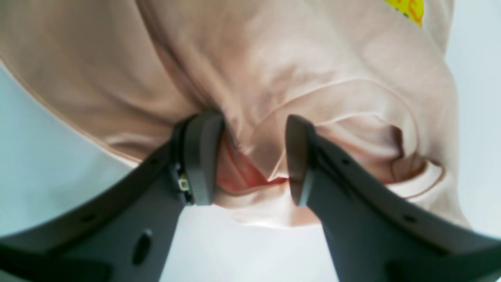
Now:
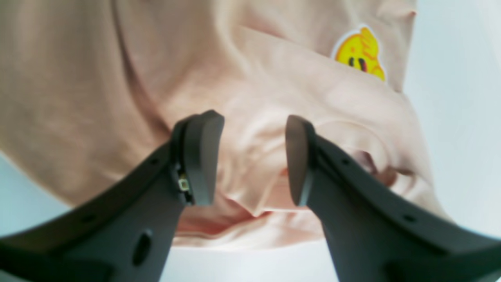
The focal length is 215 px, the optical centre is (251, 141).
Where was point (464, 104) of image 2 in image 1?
out of view
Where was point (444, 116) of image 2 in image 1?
[482, 104]
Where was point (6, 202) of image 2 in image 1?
[15, 139]
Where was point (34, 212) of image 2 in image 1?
[48, 155]
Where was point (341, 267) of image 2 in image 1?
on the gripper
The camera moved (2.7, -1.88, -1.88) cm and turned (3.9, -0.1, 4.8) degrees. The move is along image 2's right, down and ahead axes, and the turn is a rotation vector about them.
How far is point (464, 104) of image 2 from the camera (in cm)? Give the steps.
In image 1: out of view, so can't triangulate
Depth ≈ 31.6 cm
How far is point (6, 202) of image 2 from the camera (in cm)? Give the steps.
In image 1: (15, 139)
Lens distortion: too large to triangulate
Depth ≈ 11.6 cm
